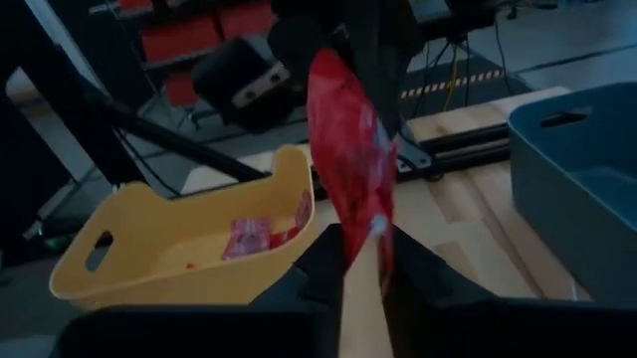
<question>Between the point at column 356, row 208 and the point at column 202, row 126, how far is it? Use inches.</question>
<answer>115.1 in</answer>
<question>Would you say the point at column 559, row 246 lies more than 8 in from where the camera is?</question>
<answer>yes</answer>
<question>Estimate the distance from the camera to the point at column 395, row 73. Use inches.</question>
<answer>6.6 in</answer>
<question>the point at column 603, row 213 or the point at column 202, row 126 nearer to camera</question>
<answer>the point at column 603, row 213</answer>
